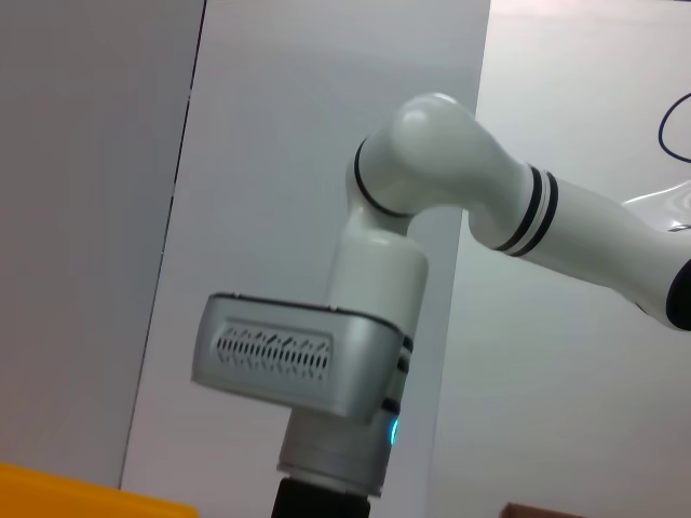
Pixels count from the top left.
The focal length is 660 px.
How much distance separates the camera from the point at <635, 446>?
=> Around 243.8 centimeters
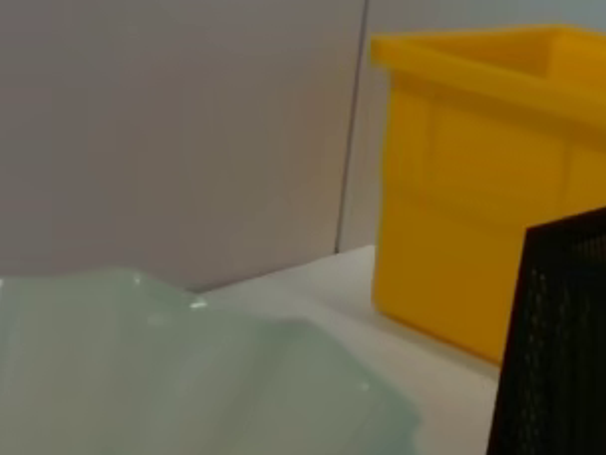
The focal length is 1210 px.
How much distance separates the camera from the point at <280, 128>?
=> Around 52.3 centimeters
